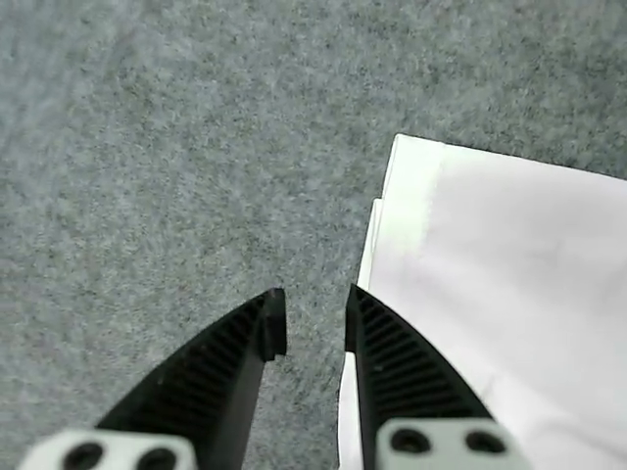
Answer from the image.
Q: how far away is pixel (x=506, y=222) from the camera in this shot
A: The distance between the lens and pixel (x=506, y=222) is 18.2 cm.
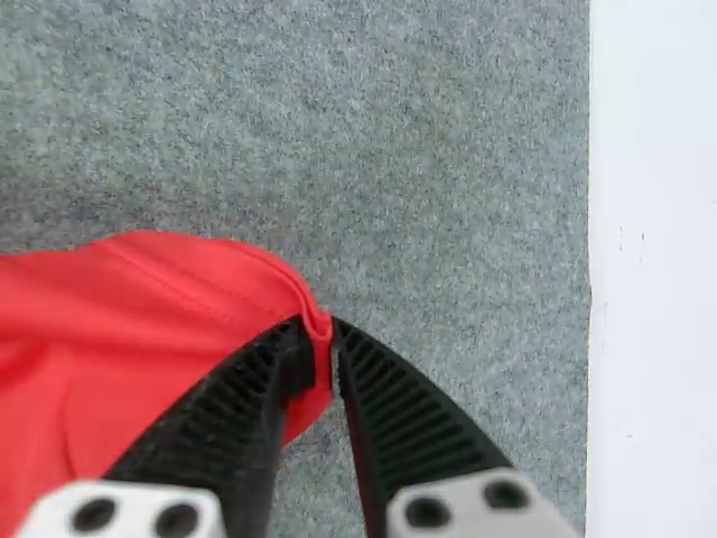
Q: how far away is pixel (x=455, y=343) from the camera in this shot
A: The distance between the lens and pixel (x=455, y=343) is 29.9 cm.
